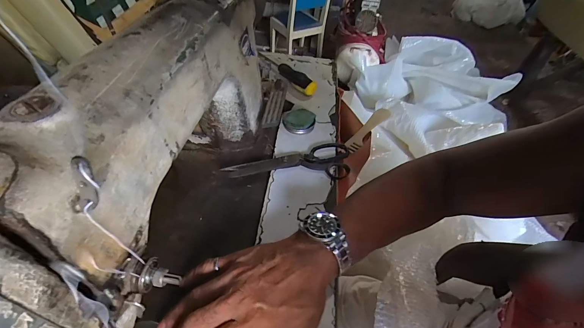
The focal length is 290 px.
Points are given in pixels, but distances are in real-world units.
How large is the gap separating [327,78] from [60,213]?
0.551m

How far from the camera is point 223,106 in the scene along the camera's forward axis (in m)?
0.381

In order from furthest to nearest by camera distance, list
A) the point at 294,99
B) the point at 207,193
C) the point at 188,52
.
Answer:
1. the point at 294,99
2. the point at 207,193
3. the point at 188,52

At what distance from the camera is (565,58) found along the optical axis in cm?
181.6

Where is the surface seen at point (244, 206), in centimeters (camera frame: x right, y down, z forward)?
(-6.5, 5.8, 39.1)

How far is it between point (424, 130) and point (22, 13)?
1.448 m

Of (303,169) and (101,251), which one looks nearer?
(101,251)

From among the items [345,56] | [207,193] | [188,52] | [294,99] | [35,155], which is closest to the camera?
[35,155]

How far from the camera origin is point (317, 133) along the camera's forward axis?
478mm

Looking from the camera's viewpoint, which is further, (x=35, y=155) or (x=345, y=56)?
(x=345, y=56)

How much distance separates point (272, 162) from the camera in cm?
42.3

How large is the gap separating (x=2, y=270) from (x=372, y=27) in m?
1.797

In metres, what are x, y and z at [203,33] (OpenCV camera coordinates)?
(-0.079, -0.116, 0.255)

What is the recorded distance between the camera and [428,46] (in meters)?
1.505

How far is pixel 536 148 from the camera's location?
310 millimetres

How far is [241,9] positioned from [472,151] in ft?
1.096

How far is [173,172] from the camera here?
1.377 ft

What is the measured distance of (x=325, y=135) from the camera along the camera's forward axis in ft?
1.577

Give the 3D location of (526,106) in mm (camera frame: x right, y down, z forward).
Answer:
(1380, -336, 1684)

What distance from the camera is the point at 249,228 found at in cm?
36.4

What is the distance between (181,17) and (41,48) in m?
1.117

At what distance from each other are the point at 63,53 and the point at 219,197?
1.060 m

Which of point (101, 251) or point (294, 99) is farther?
point (294, 99)
